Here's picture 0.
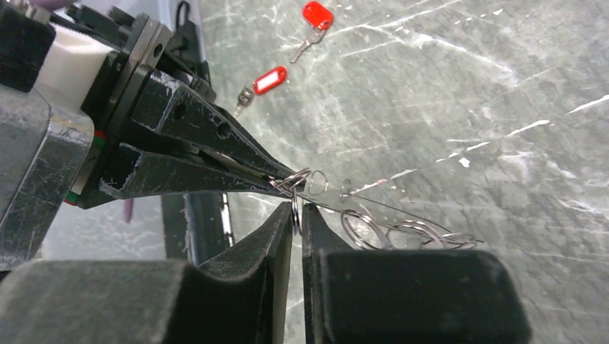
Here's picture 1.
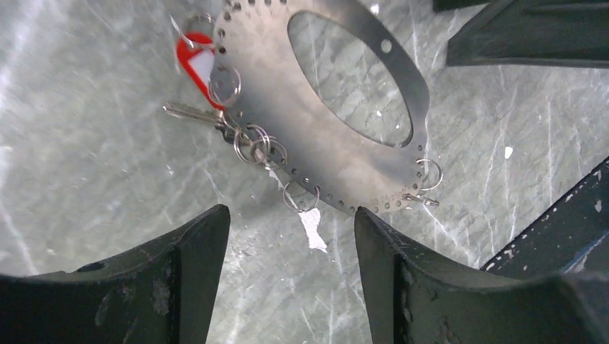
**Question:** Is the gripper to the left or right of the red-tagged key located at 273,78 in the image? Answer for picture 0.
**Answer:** Right.

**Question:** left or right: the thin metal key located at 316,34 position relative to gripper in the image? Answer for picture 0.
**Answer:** Right.

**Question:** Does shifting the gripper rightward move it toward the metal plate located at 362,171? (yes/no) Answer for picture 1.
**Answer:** Yes.

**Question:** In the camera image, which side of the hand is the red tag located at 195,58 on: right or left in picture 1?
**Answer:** Left.

